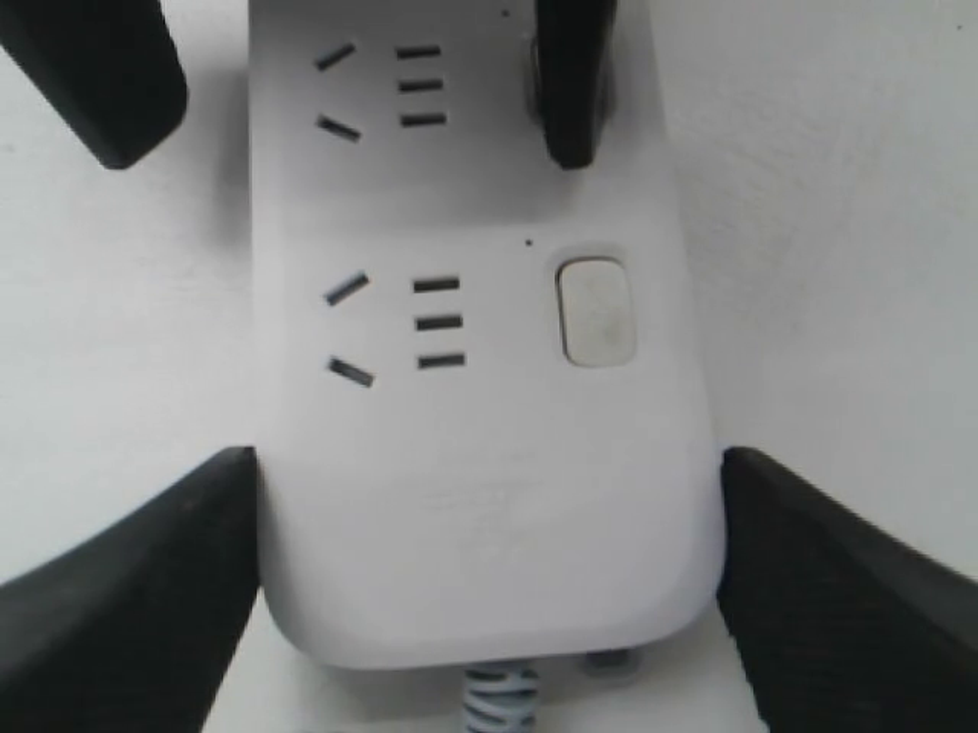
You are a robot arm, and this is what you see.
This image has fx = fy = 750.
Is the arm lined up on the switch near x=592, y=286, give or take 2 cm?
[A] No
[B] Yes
A
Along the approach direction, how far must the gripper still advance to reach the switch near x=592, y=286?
0.8 cm
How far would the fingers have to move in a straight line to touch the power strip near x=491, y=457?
1.8 cm
